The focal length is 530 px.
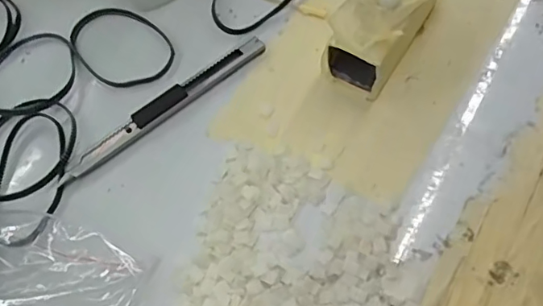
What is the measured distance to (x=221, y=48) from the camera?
310mm

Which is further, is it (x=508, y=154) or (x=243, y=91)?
(x=243, y=91)

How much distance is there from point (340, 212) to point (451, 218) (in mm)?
53

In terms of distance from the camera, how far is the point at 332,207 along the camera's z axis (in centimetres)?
26.3

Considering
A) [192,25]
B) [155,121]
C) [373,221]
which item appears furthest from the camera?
[192,25]

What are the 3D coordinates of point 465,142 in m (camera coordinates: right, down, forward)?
(0.100, -0.005, 0.275)

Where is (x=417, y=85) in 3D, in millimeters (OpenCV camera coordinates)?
(80, -37, 293)

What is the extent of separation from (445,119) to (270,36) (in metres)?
0.111

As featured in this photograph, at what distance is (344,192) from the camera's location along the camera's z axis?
266mm

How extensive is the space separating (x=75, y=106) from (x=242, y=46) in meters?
0.101

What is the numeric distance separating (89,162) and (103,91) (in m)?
0.046

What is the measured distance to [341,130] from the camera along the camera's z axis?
0.927 ft

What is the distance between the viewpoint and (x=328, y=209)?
263 millimetres

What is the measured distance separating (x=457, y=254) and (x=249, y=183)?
0.343ft

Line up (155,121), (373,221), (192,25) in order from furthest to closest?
(192,25)
(155,121)
(373,221)

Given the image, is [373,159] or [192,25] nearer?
[373,159]

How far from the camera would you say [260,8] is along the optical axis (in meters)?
0.327

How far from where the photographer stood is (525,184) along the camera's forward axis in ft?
0.856

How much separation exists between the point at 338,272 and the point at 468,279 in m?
0.059

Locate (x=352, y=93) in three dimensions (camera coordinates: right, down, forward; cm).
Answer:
(4.5, -3.3, 29.3)

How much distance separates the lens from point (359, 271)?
0.810 ft

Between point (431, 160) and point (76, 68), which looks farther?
point (76, 68)

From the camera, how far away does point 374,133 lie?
0.281 m
